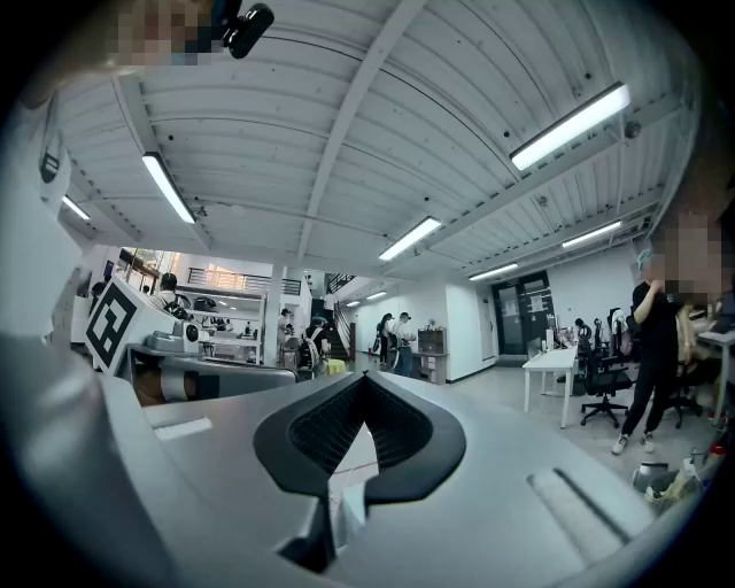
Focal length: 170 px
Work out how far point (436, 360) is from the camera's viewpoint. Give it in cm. about 350.8 cm
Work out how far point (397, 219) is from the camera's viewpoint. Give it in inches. about 96.5 in
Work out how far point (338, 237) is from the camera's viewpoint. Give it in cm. about 295.3 cm
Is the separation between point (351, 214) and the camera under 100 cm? no
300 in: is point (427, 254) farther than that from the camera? no
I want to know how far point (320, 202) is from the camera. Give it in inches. about 81.8 in
